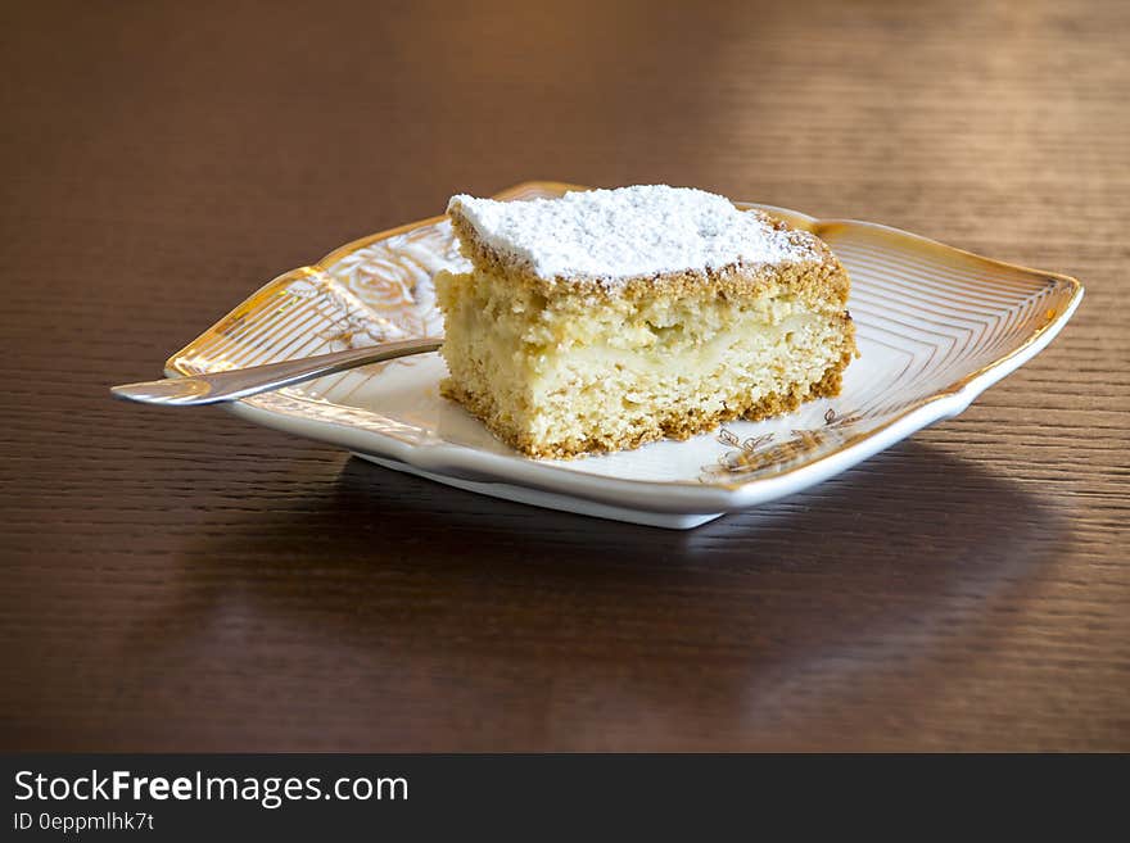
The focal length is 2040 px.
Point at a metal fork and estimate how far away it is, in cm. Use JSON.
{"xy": [265, 376], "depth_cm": 44.5}
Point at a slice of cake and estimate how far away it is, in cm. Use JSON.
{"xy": [636, 316], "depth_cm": 45.8}
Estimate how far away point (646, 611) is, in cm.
40.8
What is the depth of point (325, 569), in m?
0.419
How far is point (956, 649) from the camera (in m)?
0.401
